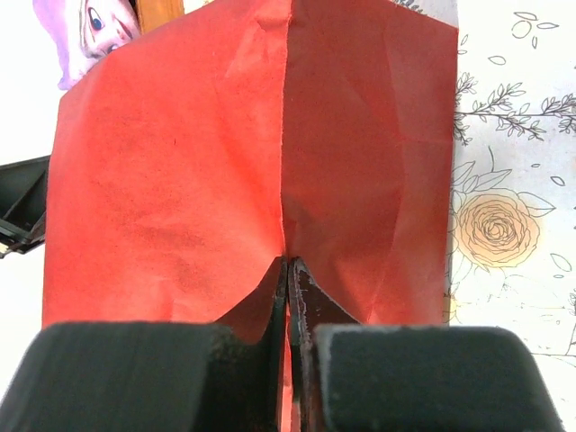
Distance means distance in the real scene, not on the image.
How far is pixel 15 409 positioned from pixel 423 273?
18.4 cm

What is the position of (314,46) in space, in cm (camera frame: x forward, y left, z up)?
(14.2, -0.9, 7.0)

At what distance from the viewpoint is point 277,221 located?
0.456ft

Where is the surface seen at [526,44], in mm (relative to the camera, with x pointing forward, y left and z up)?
(153, -103, 77)

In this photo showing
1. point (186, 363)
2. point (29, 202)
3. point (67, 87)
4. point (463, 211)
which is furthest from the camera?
point (67, 87)

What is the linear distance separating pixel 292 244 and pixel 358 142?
55 millimetres

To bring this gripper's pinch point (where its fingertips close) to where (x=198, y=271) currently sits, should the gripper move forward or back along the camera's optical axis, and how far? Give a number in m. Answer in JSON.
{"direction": "forward", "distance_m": 0.021}

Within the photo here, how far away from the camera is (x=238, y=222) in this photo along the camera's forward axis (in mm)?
157

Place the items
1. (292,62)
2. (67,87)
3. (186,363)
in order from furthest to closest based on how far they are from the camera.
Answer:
(67,87), (292,62), (186,363)

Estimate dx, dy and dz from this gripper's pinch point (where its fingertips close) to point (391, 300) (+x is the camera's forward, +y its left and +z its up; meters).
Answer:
(0.025, -0.051, -0.021)

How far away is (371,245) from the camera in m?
0.162

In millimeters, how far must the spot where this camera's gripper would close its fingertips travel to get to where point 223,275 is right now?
35

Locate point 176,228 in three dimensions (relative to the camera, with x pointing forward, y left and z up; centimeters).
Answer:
(17.4, 5.7, -0.4)

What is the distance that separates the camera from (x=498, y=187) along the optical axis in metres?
0.172

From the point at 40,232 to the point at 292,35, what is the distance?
272mm

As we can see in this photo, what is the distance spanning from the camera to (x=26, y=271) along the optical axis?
68.5 cm

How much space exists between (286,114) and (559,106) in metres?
0.117

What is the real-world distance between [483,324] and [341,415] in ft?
0.637

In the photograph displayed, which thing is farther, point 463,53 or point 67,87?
point 67,87

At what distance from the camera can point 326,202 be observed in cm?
14.6

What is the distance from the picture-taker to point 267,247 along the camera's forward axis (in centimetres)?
14.7

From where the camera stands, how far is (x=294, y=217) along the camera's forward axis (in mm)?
139

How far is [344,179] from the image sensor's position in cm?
15.0

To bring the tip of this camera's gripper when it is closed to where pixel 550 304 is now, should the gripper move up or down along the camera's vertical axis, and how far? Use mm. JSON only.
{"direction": "down", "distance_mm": 21}

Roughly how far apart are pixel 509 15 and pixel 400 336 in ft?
0.597

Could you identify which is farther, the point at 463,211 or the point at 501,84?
the point at 463,211
